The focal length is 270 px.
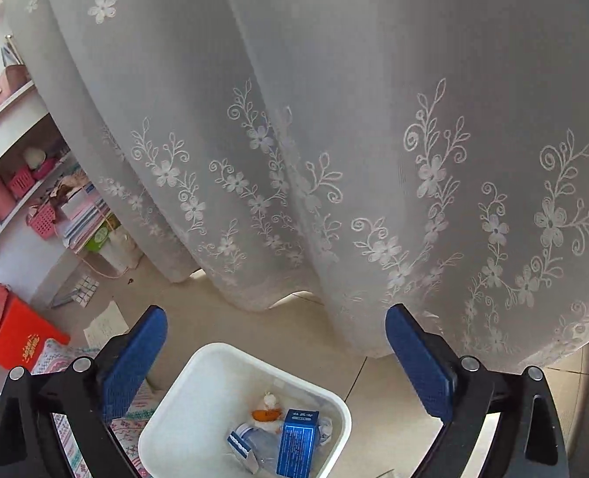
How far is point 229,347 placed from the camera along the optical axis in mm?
329

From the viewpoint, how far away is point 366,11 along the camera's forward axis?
111 mm

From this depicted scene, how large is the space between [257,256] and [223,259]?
2.58 inches

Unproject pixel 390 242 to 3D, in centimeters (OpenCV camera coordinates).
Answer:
(8.9, 0.3, 23.8)

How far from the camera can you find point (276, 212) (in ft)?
1.420

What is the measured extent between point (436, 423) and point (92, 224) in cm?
107.3

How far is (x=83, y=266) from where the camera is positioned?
3.147ft

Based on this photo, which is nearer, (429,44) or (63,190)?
(429,44)

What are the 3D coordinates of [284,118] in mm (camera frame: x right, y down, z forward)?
(-7, -88, 182)

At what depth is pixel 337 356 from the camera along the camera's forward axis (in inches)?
21.32

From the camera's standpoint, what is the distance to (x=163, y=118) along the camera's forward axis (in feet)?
0.930

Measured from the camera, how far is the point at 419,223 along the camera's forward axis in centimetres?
24.0

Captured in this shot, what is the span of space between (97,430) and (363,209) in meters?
0.210

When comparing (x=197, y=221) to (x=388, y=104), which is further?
(x=197, y=221)

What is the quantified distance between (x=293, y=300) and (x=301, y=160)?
0.495 metres

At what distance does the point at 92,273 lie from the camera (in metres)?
0.913

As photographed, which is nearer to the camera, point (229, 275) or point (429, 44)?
point (429, 44)
